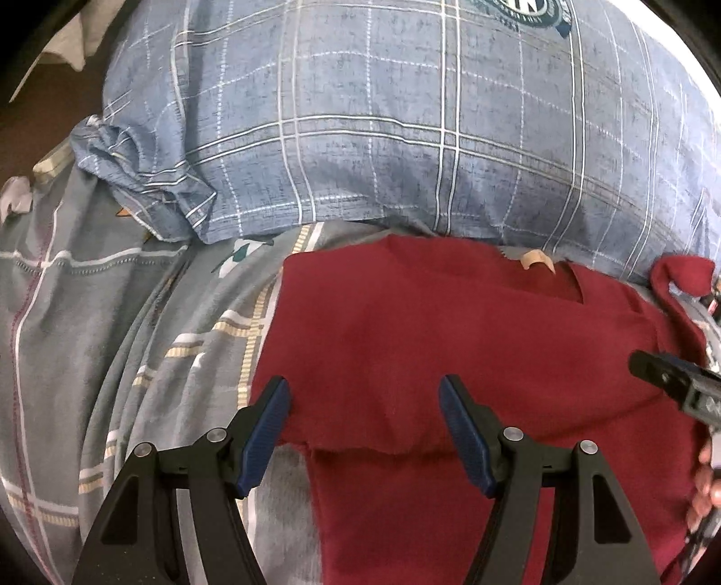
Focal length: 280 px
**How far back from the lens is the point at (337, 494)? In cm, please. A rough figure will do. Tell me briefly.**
In this image, the depth of the point at (337, 494) is roughly 11 cm.

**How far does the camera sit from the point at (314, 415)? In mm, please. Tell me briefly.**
Looking through the camera, the point at (314, 415) is about 131 mm away.

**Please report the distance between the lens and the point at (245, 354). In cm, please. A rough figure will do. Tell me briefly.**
The distance between the lens and the point at (245, 354) is 18 cm.

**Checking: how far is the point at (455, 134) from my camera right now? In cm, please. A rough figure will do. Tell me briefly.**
The camera is separated from the point at (455, 134) by 22 cm.

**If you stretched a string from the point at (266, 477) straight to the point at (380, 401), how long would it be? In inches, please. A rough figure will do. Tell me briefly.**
Going straight from the point at (266, 477) to the point at (380, 401) covers 3 in.

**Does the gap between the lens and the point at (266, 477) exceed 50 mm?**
Yep.

